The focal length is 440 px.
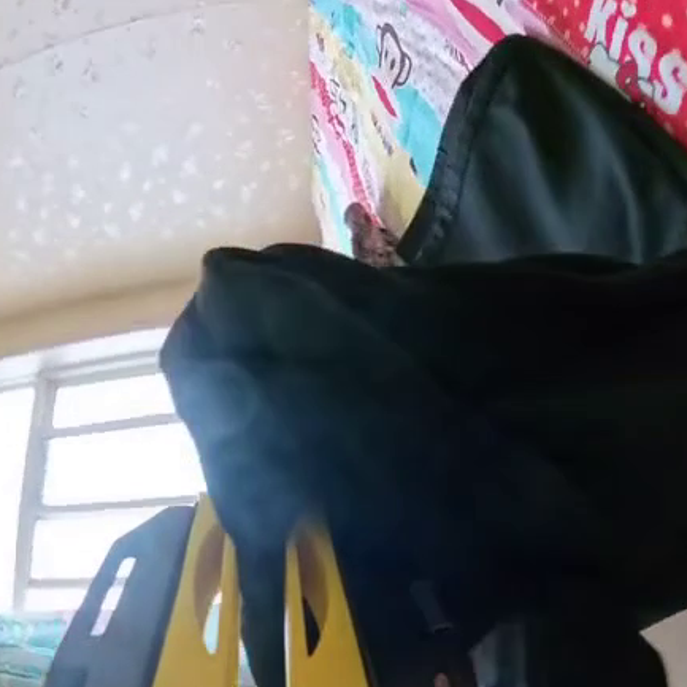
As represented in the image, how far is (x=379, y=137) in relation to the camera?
797 millimetres

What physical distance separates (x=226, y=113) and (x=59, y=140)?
647mm

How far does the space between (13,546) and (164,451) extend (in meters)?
0.925

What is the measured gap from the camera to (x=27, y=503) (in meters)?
1.730

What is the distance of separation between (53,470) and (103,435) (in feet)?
1.080

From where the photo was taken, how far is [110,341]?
2.126 metres

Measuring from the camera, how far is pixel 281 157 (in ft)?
6.045

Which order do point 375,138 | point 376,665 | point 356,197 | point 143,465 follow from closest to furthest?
1. point 376,665
2. point 375,138
3. point 356,197
4. point 143,465

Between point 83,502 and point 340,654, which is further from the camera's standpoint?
point 83,502

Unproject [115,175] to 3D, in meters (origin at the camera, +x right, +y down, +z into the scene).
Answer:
(-0.891, -0.768, 1.726)

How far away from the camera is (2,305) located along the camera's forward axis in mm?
2086

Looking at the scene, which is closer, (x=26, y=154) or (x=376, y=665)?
(x=376, y=665)

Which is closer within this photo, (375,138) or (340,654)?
(340,654)

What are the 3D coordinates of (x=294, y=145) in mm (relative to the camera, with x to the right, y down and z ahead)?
(-166, -815, 1803)

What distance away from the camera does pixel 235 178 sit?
6.178 ft

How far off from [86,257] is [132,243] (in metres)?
0.253

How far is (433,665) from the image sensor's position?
6.3 centimetres

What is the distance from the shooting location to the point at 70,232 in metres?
1.876

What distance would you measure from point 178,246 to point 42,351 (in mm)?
912

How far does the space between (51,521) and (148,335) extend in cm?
105.5

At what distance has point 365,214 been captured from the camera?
32.49 inches

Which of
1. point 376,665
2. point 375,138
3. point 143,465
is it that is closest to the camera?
point 376,665

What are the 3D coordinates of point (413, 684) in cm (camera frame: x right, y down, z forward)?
(1.4, 5.4, 5.8)
